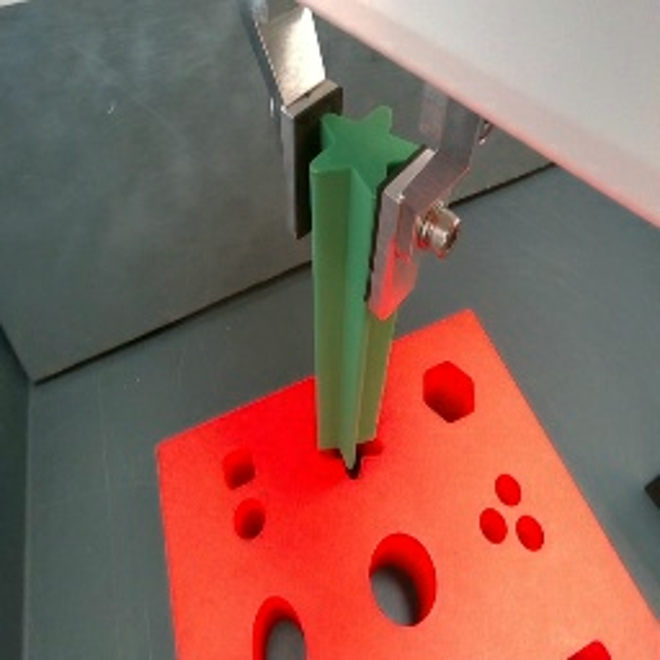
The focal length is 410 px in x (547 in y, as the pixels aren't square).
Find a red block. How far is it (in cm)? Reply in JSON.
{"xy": [462, 488], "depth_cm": 23.7}
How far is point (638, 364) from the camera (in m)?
0.334
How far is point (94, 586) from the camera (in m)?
0.263
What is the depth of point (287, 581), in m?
0.216
